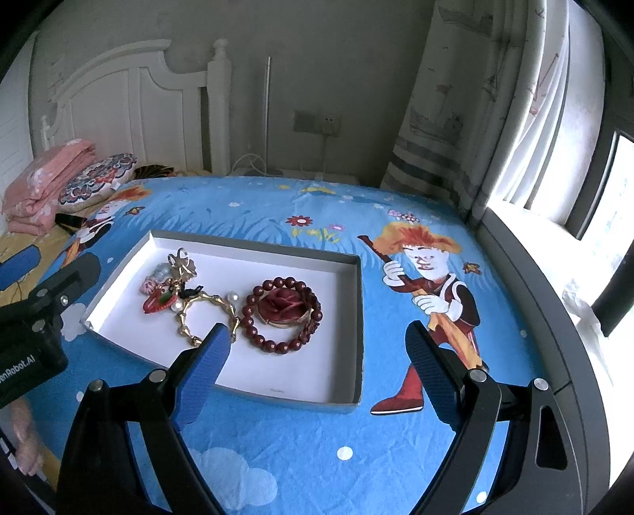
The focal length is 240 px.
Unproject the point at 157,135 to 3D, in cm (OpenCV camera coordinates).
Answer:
(-71.1, -55.7, 79.8)

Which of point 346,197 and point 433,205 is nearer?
point 346,197

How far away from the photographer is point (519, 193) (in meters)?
0.431

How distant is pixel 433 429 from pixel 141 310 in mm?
330

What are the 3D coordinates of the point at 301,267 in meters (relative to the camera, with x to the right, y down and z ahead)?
(-0.021, 0.008, 0.299)

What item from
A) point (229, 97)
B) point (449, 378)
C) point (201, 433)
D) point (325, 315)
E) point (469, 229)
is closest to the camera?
point (449, 378)

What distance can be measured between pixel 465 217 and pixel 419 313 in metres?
0.327

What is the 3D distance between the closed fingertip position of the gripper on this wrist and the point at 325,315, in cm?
12.7

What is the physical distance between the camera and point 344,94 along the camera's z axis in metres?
0.744

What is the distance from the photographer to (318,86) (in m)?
0.727

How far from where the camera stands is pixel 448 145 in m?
0.543

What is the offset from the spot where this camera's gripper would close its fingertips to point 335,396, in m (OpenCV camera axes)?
(0.013, 0.080, 0.060)

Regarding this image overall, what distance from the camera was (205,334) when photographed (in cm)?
22.0

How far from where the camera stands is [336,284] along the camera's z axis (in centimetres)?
28.7

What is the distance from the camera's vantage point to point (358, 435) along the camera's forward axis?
164 millimetres

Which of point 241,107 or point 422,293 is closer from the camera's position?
point 422,293

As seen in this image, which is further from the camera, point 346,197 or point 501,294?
point 346,197

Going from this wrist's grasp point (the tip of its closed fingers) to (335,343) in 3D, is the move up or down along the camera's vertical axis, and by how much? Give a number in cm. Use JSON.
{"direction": "down", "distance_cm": 4.3}

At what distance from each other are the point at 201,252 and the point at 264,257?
90mm

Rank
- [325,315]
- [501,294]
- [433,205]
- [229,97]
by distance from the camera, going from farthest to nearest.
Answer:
[229,97], [433,205], [501,294], [325,315]

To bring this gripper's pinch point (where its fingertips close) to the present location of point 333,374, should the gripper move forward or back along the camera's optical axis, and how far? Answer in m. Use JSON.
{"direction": "forward", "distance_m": 0.076}

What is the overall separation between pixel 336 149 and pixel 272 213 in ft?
2.057

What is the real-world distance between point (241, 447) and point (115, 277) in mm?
242

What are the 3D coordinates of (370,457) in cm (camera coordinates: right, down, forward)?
(4.2, 15.9, 14.9)

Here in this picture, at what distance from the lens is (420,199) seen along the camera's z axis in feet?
1.695

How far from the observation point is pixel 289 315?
9.21 inches

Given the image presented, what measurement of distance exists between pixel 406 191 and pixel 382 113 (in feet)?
1.256
